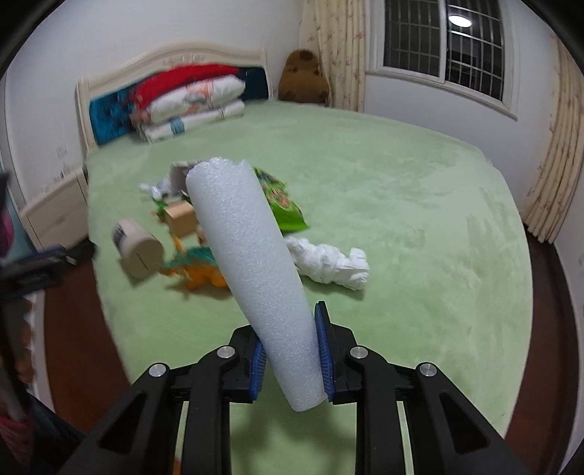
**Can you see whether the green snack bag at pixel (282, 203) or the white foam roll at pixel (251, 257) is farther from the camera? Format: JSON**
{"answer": "green snack bag"}

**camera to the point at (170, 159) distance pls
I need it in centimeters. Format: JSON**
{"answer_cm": 59.8}

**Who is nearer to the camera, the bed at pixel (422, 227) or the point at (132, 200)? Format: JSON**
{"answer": "bed at pixel (422, 227)"}

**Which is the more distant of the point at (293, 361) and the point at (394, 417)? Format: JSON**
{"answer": "point at (293, 361)"}

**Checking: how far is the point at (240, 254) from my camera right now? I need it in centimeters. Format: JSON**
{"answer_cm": 8.4}

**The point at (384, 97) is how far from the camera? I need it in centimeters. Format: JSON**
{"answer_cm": 187.5}

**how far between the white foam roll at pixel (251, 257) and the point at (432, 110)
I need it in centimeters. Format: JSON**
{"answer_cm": 236.7}

